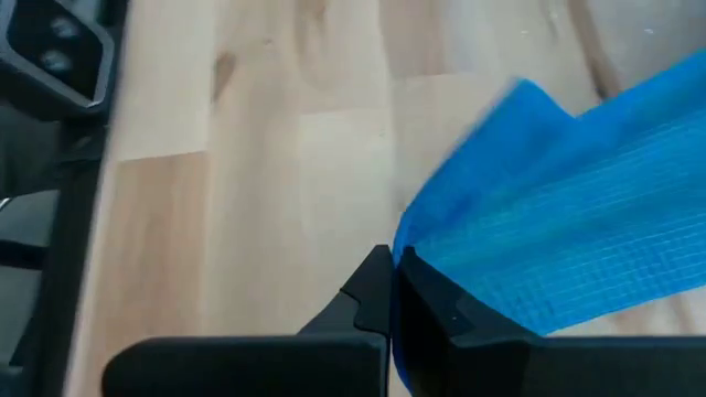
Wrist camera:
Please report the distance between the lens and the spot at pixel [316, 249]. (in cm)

14.9 centimeters

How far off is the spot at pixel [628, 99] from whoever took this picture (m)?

0.149 meters

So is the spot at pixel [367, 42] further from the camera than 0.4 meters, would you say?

no

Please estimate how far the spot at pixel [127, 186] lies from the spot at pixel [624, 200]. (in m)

0.213 meters

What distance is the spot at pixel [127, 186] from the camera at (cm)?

16.7 centimeters

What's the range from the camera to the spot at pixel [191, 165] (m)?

0.167 meters

